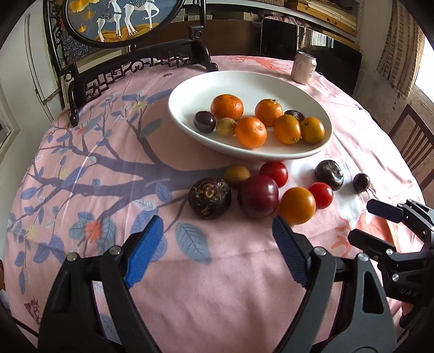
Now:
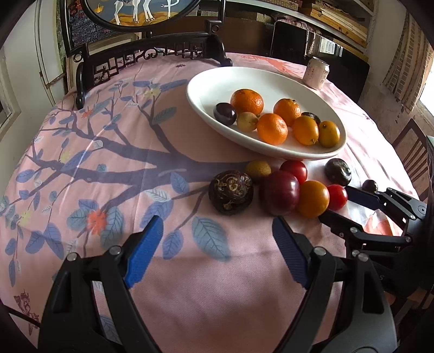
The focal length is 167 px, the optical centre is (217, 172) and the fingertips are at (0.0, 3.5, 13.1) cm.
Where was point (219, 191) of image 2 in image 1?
[196, 198]
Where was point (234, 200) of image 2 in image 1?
[211, 206]
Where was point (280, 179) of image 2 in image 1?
[257, 184]
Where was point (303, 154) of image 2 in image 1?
[282, 155]
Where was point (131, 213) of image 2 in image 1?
[122, 222]
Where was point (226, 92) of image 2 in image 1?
[208, 98]
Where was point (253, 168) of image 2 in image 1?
[230, 174]
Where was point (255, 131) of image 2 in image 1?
[234, 136]
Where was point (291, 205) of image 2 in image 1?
[269, 208]
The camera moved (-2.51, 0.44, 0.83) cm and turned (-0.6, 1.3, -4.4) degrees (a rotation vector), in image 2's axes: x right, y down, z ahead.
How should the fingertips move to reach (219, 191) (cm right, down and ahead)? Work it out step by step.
Match in image 1: (196, 198)
Lens distortion: small
Without the rotation = (196, 198) rotated by (0.6, -1.3, 4.4) degrees = (190, 194)
Parallax in x = 190 − 219 = -29 px
Pixels from centre = 190 − 217 = -27 px
Depth = (focal length × move right − pixels from centre × move ahead) / parallax = (167 × (-2.51) − (-27) × 0.83) / (-29) = (-419.17 − (-22.41)) / (-29) = -396.76 / (-29) = 13.7 cm
Right of the camera = (x − centre x) × depth / focal length = (219 − 217) × 13.7 / 167 = 0.2 cm
Down from the camera = (y − centre y) × depth / focal length = (191 − 172) × 13.7 / 167 = 1.6 cm
From the fingertips = (right, down, depth) − fingertips = (0.2, 1.6, 13.7) − (0.0, 3.5, 13.1) = (0.2, -1.9, 0.6) cm
Would the fingertips close on that exact spot? maybe
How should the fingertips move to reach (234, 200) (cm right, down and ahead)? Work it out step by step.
Match in image 1: (211, 206)
Lens distortion: small
Without the rotation = (211, 206) rotated by (0.6, -1.3, 4.4) degrees = (205, 204)
Parallax in x = 205 − 234 = -29 px
Pixels from centre = 205 − 217 = -12 px
Depth = (focal length × move right − pixels from centre × move ahead) / parallax = (167 × (-2.51) − (-12) × 0.83) / (-29) = (-419.17 − (-9.96)) / (-29) = -409.21 / (-29) = 14.1 cm
Right of the camera = (x − centre x) × depth / focal length = (234 − 217) × 14.1 / 167 = 1.4 cm
Down from the camera = (y − centre y) × depth / focal length = (200 − 172) × 14.1 / 167 = 2.4 cm
From the fingertips = (right, down, depth) − fingertips = (1.4, 2.4, 14.1) − (0.0, 3.5, 13.1) = (1.4, -1.1, 1.0) cm
Would the fingertips close on that exact spot? maybe
